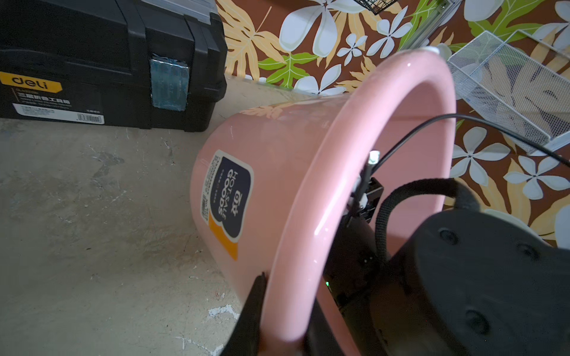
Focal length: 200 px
[request] Who's closer to the camera, the spot at x=126, y=26 or the spot at x=291, y=27?
[reply] The spot at x=126, y=26.
